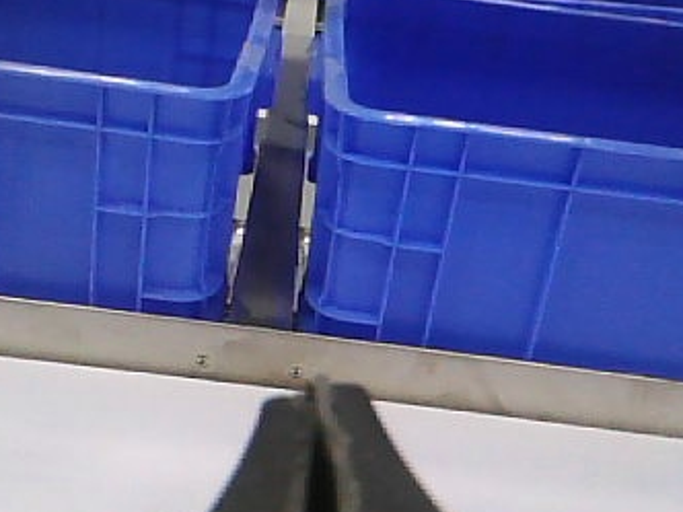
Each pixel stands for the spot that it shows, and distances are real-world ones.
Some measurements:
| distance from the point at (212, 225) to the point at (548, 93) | 38 centimetres |
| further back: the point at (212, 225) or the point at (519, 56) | the point at (519, 56) |
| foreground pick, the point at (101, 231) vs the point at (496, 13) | the point at (101, 231) |
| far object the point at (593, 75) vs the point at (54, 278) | the point at (593, 75) |
